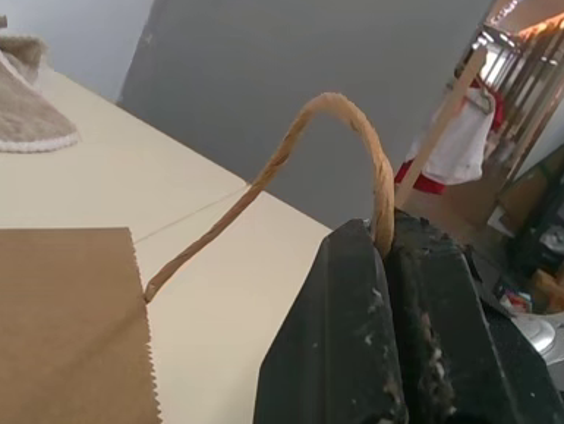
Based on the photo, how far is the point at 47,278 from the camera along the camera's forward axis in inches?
5.65

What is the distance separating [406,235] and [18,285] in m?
0.099

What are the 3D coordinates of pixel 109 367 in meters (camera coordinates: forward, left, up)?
(0.128, 0.037, -0.033)

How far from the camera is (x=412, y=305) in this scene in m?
0.068

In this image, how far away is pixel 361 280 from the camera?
0.230ft

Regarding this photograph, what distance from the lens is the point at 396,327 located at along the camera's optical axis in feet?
0.231

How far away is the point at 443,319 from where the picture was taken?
0.065 metres

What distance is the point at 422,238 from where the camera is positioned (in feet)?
0.263

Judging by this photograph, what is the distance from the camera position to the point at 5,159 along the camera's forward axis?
1.727 ft

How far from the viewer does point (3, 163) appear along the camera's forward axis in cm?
51.8

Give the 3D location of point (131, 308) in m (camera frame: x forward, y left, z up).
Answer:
(0.143, 0.036, -0.023)

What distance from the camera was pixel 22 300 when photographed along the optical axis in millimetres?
138

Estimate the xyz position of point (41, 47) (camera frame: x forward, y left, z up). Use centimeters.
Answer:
(70.3, 28.2, 19.5)
